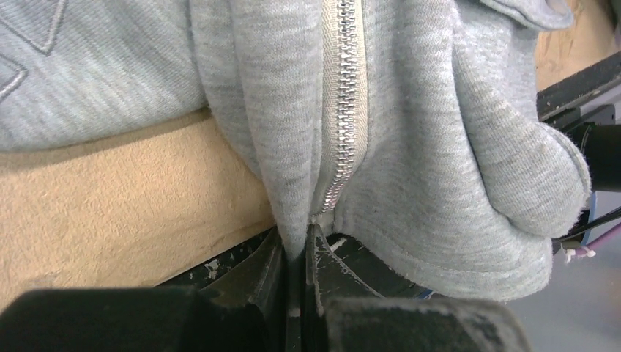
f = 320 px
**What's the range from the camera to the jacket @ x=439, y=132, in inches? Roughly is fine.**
Approximately 4 inches.

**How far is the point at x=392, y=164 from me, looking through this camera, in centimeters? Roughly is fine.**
The depth is 12 centimeters.

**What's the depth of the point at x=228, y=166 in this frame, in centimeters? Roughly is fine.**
Roughly 13 centimeters from the viewpoint.

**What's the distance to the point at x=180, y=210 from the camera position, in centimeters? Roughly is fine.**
Roughly 12 centimeters.

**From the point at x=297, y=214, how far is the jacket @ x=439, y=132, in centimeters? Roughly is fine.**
6 centimeters or so.

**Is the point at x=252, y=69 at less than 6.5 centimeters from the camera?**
No

